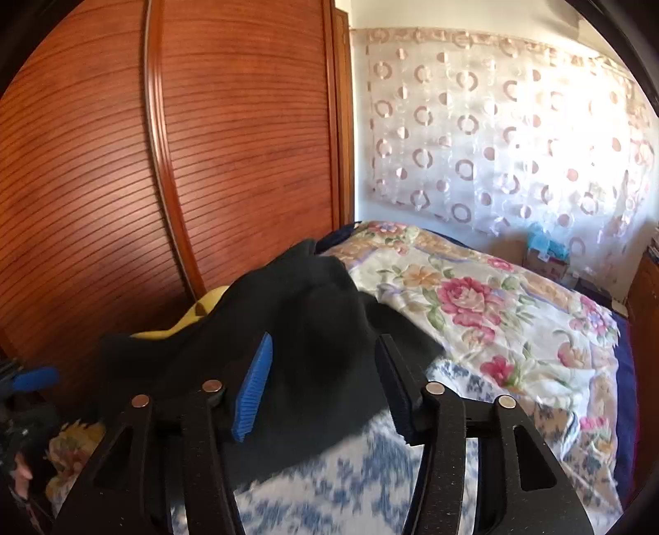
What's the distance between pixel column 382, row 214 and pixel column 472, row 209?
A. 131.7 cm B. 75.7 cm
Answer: B
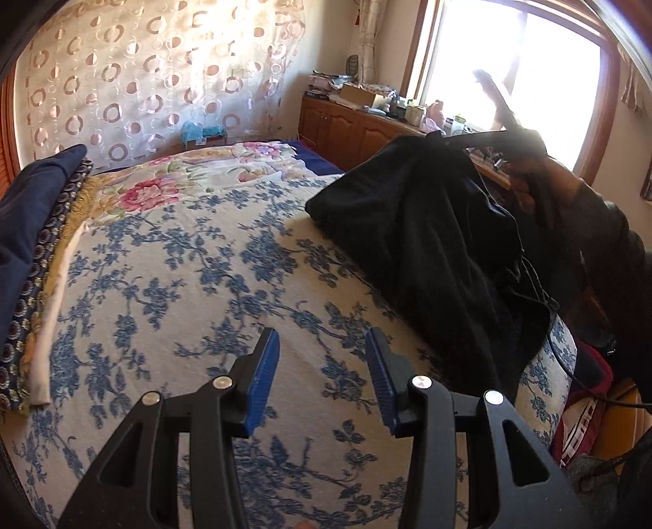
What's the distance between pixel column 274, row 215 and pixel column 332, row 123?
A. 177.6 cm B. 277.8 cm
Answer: A
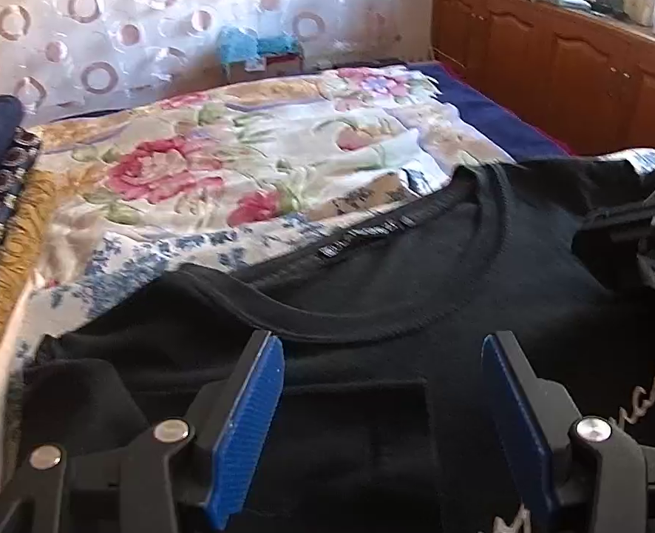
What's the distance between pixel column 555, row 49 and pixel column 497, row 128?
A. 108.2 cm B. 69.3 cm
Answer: B
